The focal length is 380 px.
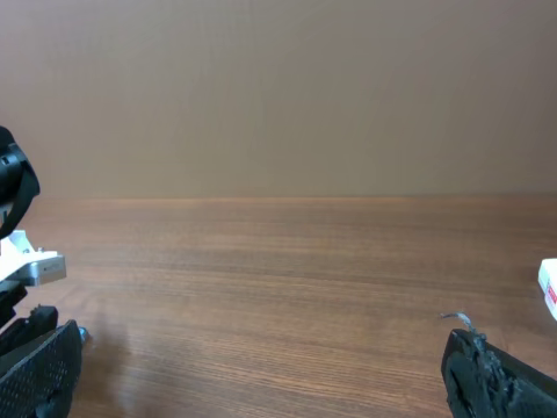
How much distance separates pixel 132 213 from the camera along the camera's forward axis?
2.231 ft

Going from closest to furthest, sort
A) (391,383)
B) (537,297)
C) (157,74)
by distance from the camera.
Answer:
1. (391,383)
2. (537,297)
3. (157,74)

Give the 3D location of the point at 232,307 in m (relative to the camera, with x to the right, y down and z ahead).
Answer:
(-0.050, 0.105, 0.404)

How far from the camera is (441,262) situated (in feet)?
1.41

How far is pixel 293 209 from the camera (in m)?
0.61

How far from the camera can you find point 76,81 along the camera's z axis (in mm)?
660

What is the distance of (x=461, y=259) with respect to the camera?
0.43 meters

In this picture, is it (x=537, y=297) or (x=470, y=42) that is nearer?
(x=537, y=297)

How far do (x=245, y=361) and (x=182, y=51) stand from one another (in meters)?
0.48

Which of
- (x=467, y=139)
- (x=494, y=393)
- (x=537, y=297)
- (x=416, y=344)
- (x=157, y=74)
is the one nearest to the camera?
(x=494, y=393)

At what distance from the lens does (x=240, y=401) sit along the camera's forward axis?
29.7cm

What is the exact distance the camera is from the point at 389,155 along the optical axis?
587 mm

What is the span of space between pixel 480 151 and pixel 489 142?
1.6 centimetres

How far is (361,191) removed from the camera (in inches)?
24.64

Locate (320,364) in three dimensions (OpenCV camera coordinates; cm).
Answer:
(3.6, 13.2, 32.1)

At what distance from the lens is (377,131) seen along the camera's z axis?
0.58 metres

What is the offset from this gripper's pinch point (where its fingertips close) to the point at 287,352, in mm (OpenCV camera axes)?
(12, 94, 243)

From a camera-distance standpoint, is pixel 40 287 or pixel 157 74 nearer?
pixel 40 287

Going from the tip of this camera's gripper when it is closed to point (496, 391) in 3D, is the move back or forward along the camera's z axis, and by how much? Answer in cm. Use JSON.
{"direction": "back", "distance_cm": 1.9}

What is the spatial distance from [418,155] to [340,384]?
38.9cm

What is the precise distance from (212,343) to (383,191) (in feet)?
1.25

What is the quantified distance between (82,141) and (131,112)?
138mm

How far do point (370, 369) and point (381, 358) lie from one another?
0.01m

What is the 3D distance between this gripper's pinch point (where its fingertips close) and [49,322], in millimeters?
281

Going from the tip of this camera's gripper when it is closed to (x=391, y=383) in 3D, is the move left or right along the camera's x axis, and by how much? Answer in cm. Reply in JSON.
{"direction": "right", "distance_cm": 9.2}

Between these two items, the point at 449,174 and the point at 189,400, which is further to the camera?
the point at 449,174

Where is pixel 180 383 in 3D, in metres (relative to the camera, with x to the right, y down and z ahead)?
(-0.084, 0.150, 0.318)
